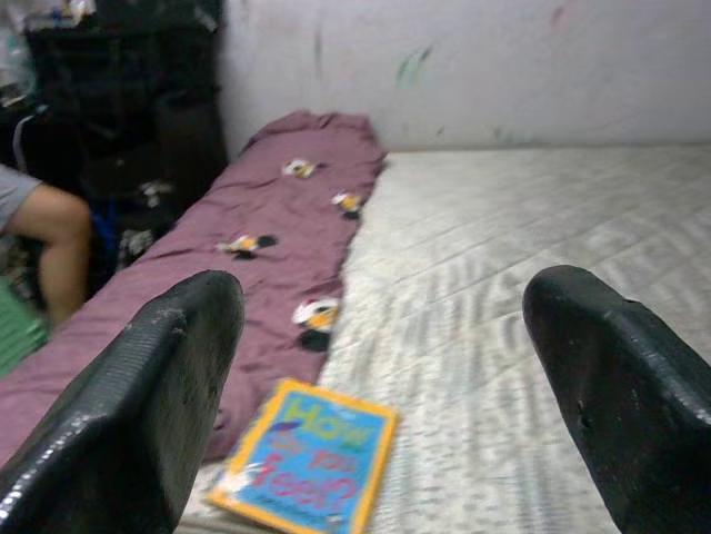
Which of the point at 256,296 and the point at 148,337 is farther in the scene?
the point at 256,296

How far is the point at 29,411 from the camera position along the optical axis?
0.588 meters

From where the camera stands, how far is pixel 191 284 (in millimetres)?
86

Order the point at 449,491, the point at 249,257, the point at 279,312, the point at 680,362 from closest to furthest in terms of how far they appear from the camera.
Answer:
1. the point at 680,362
2. the point at 449,491
3. the point at 279,312
4. the point at 249,257

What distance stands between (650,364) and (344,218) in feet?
3.321

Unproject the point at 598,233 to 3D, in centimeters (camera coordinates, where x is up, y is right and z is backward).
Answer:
(6.7, 49.6, -93.1)

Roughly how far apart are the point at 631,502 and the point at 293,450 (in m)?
0.493

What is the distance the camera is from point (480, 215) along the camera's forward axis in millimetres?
1049

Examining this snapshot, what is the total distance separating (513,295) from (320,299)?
327 mm

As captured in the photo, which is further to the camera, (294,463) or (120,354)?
(294,463)

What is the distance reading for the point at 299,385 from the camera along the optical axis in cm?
59.9

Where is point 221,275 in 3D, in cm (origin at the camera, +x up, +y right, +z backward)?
(-0.2, -2.8, -9.4)

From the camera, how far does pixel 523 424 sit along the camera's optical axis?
1.756 ft

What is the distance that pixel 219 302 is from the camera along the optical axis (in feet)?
0.290

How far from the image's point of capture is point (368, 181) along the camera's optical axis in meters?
1.250

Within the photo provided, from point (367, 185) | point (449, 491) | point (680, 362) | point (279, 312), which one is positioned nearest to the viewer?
point (680, 362)

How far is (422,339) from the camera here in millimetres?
686

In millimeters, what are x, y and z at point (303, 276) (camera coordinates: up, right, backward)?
(-20, -99, -834)

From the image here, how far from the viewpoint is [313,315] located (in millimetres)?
734

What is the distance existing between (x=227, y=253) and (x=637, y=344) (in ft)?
3.106

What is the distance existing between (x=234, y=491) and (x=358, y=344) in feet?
0.930

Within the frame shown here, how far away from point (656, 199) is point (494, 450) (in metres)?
0.848

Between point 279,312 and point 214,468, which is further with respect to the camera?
point 279,312
